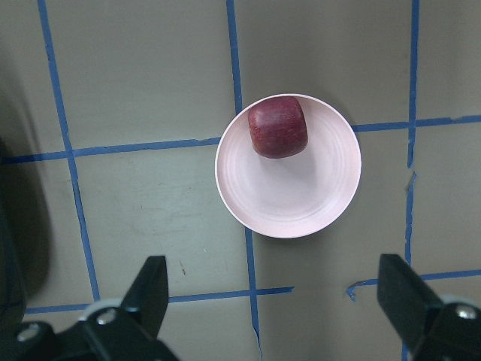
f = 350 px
### how far between the apple at (278, 127) and the plate at (292, 204)
139 mm

### More than 100 mm wide: is that true of the plate?
Yes

### Is the apple farther from the camera than the plate, or is it the other way around?
The plate

